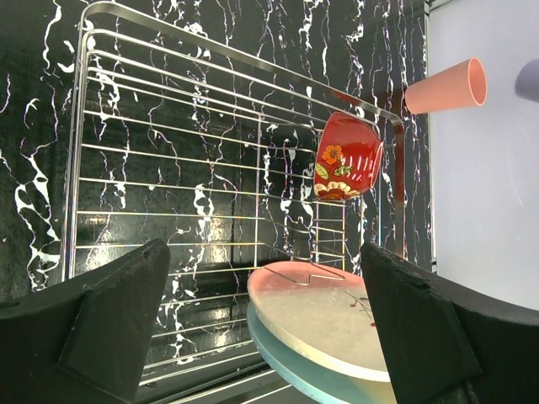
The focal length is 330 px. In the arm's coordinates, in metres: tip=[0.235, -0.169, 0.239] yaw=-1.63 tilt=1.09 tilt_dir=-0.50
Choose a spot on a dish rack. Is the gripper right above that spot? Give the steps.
Dish rack: at (195, 134)
Spot straight below the gripper: (122, 234)
Gap right in the image ≈ 0.075 m
Gap up in the image ≈ 0.115 m
Image right, in the arm's axes = (cos(yaw), sin(yaw)) = (cos(-1.63), sin(-1.63)) = (-0.059, -0.998)
Image up, in the arm's axes = (-sin(yaw), cos(yaw)) = (0.998, -0.059)
Move = gap right · image right + gap up · image up = 0.075 · (-0.059, -0.998) + 0.115 · (0.998, -0.059) = (0.110, -0.082) m
New position = tip + move = (0.235, -0.169) + (0.110, -0.082) = (0.345, -0.251) m
Length of the move = √(0.110² + (-0.082)²) = 0.137 m
Lined up (within 0.02 m)? 0.137 ≥ 0.02, so no
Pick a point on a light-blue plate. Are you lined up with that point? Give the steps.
Light-blue plate: at (326, 386)
Spot straight below the gripper: (122, 234)
Gap right in the image ≈ 0.117 m
Gap up in the image ≈ -0.121 m
Image right, in the arm's axes = (cos(yaw), sin(yaw)) = (cos(-1.63), sin(-1.63)) = (-0.059, -0.998)
Image up, in the arm's axes = (-sin(yaw), cos(yaw)) = (0.998, -0.059)
Move = gap right · image right + gap up · image up = 0.117 · (-0.059, -0.998) + (-0.121) · (0.998, -0.059) = (-0.128, -0.110) m
New position = tip + move = (0.235, -0.169) + (-0.128, -0.110) = (0.107, -0.279) m
Length of the move = √((-0.128)² + (-0.110)²) = 0.169 m
Lined up (within 0.02 m)? 0.169 ≥ 0.02, so no
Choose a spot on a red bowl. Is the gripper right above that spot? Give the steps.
Red bowl: at (350, 149)
Spot straight below the gripper: (122, 234)
Gap right in the image ≈ 0.214 m
Gap up in the image ≈ 0.099 m
Image right, in the arm's axes = (cos(yaw), sin(yaw)) = (cos(-1.63), sin(-1.63)) = (-0.059, -0.998)
Image up, in the arm's axes = (-sin(yaw), cos(yaw)) = (0.998, -0.059)
Move = gap right · image right + gap up · image up = 0.214 · (-0.059, -0.998) + 0.099 · (0.998, -0.059) = (0.086, -0.219) m
New position = tip + move = (0.235, -0.169) + (0.086, -0.219) = (0.321, -0.388) m
Length of the move = √(0.086² + (-0.219)²) = 0.235 m
Lined up (within 0.02 m)? 0.235 ≥ 0.02, so no
